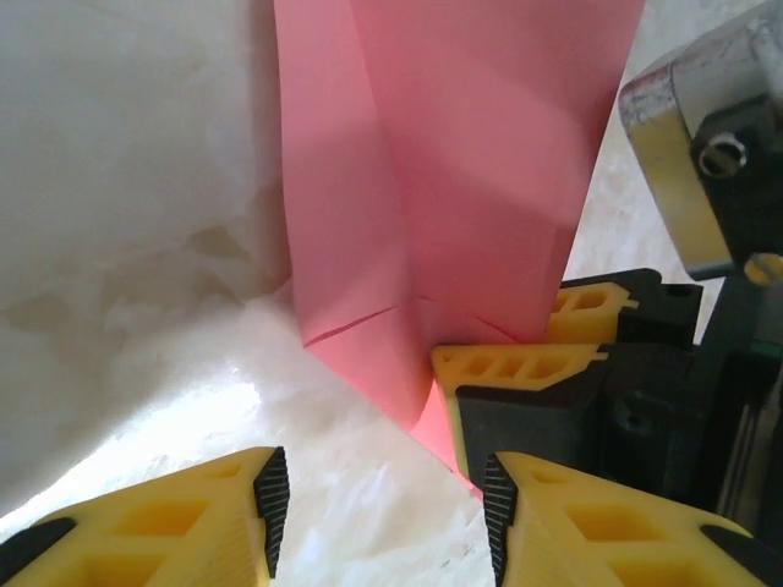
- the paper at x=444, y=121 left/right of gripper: right
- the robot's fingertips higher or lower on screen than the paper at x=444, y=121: lower
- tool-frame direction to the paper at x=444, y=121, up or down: up
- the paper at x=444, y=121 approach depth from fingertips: 6.3 centimeters
